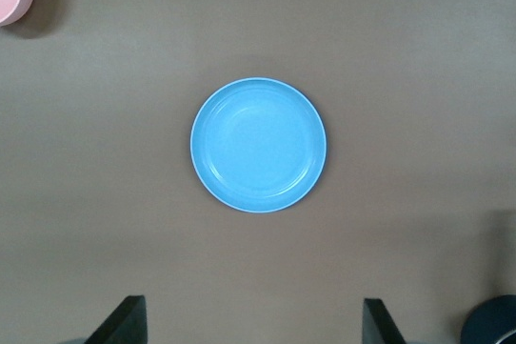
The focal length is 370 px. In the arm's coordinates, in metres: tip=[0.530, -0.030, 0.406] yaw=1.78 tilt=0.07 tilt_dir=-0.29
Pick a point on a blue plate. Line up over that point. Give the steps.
Blue plate: at (257, 133)
Where the gripper would land: (281, 165)
Offset right in the image ~ -0.036 m
Offset up in the image ~ 0.047 m
Image right, in the arm's axes = (cos(yaw), sin(yaw)) = (cos(1.78), sin(1.78)) = (-0.208, 0.978)
Image up, in the arm's axes = (-sin(yaw), cos(yaw)) = (-0.978, -0.208)
Move = offset right * image right + offset up * image up = -0.036 * (-0.208, 0.978) + 0.047 * (-0.978, -0.208) = (-0.038, -0.045) m
New position = tip + move = (0.530, -0.030) + (-0.038, -0.045) = (0.492, -0.075) m
Length of the move = sqrt((-0.038)**2 + (-0.045)**2) = 0.059 m
Lined up already (within 0.02 m)? 0.059 >= 0.02, so no
